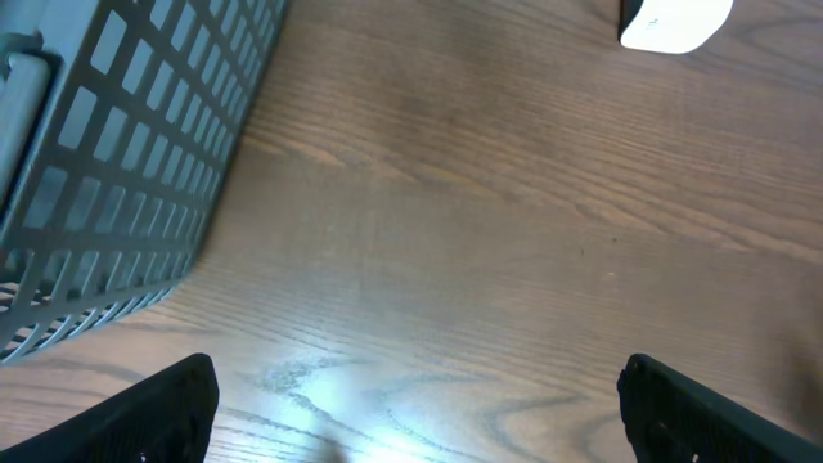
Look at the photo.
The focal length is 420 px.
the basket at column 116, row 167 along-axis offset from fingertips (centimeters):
13
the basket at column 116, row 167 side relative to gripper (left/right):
left
